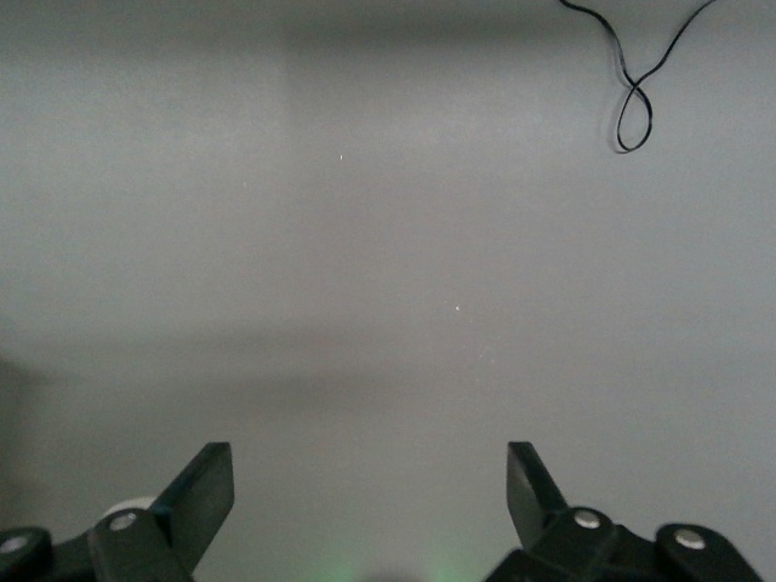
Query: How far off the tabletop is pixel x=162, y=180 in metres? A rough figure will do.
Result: About 0.00 m
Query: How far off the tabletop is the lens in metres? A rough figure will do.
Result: About 0.58 m
